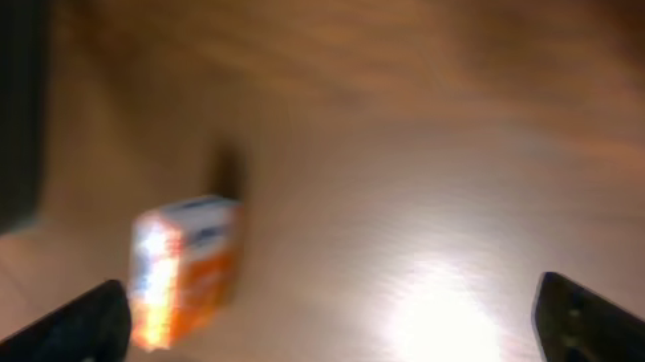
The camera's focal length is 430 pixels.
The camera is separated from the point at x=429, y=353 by 210 millimetres.
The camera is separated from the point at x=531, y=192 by 177 millimetres.
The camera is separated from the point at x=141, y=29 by 278 millimetres.
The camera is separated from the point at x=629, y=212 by 161 millimetres.
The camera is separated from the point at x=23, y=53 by 324 millimetres.
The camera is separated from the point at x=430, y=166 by 196 millimetres.
